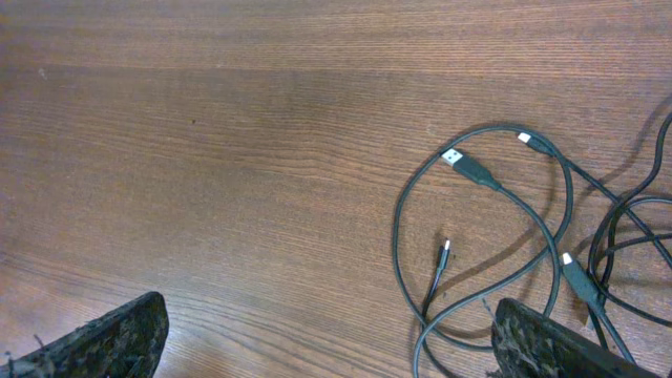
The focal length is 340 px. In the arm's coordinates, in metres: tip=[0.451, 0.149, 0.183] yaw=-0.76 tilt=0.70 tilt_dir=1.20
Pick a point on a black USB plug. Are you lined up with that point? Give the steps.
Black USB plug: pixel (467, 167)
Spot straight below the gripper: (406, 280)
Offset right in the image ≈ 0.052 m
Offset up in the image ≈ 0.088 m
Image right, in the arm's axes = (cos(yaw), sin(yaw)) = (cos(-0.76), sin(-0.76)) = (0.725, -0.689)
Image up, in the arm's axes = (-sin(yaw), cos(yaw)) = (0.689, 0.725)
Move = offset right × image right + offset up × image up = 0.052 × (0.725, -0.689) + 0.088 × (0.689, 0.725) = (0.098, 0.028) m
New position = tip + move = (0.451, 0.149) + (0.098, 0.028) = (0.549, 0.177) m
Distance to move = √(0.098² + 0.028²) = 0.102 m
Lined up (within 0.02 m)? 0.102 ≥ 0.02, so no
